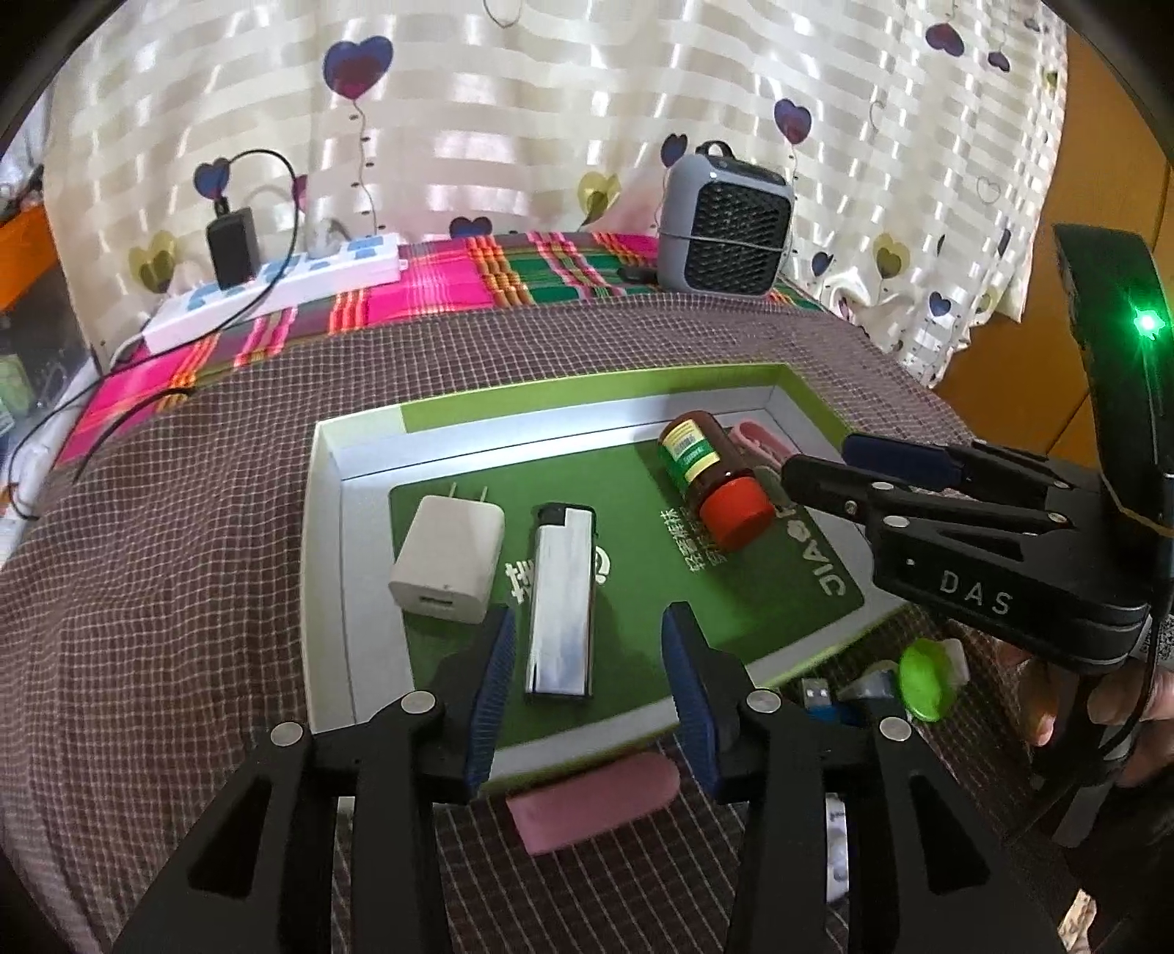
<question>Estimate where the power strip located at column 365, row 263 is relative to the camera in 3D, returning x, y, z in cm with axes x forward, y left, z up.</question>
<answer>[30.4, 18.2, 19.5]</answer>
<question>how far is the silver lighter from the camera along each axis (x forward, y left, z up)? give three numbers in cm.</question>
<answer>[14.9, 0.9, -3.6]</answer>
